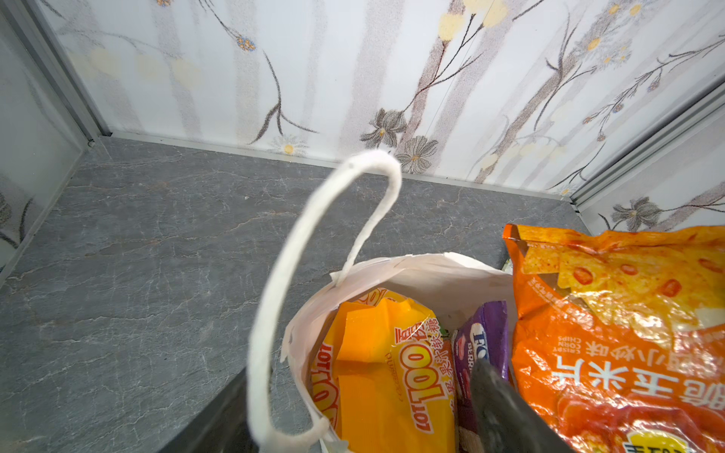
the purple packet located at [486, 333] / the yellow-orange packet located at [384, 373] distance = 8.1 centimeters
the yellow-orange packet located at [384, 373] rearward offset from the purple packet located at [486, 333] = 2.6 centimeters
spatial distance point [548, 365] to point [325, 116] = 47.7 centimeters
